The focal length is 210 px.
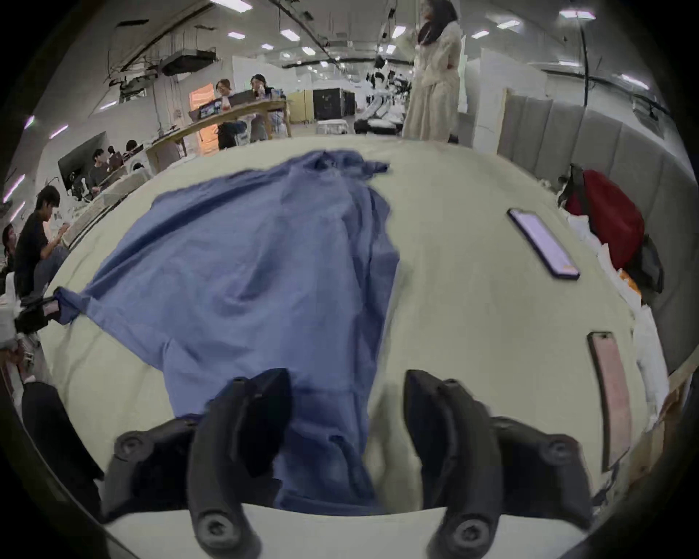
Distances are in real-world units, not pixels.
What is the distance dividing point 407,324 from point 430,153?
611 mm

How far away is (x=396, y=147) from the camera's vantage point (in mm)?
575

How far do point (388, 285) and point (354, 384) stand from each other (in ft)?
0.280

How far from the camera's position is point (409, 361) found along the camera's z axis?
13.2cm

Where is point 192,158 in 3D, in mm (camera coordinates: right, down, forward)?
(-1280, -994, 1174)

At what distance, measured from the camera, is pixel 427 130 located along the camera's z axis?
1.100 meters

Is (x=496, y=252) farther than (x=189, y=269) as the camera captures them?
Yes

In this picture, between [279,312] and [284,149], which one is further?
[284,149]

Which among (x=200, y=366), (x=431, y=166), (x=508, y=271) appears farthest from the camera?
(x=431, y=166)

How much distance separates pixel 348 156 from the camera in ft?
1.155

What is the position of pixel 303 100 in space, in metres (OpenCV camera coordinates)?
(-1.555, -6.050, 5.140)

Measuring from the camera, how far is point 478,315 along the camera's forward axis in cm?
15.5

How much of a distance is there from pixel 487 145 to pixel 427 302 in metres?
3.127

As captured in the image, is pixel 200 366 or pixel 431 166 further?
pixel 431 166

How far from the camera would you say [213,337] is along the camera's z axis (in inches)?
7.30

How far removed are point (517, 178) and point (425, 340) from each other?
0.667 meters

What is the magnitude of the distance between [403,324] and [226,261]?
188 millimetres

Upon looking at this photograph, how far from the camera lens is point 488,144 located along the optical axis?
6.462 feet

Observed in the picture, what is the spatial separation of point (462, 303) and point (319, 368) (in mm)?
135

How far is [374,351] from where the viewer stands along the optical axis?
147 mm

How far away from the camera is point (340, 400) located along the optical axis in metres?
0.142

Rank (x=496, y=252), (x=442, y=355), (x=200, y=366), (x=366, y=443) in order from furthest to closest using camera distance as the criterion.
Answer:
(x=496, y=252)
(x=200, y=366)
(x=442, y=355)
(x=366, y=443)

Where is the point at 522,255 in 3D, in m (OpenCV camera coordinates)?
(0.228, -0.032, 0.210)
